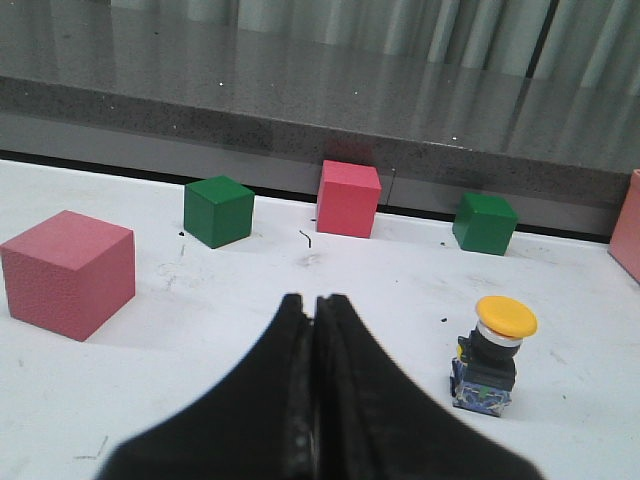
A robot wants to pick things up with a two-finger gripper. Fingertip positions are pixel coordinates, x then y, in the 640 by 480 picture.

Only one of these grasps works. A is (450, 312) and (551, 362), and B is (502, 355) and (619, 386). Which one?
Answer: A

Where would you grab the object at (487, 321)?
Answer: [[448, 339], [536, 356]]

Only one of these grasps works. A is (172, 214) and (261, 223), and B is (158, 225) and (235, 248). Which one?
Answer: A

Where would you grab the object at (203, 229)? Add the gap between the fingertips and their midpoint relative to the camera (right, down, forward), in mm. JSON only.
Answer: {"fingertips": [[181, 206], [254, 226]], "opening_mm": 76, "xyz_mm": [-100, -1, 477]}

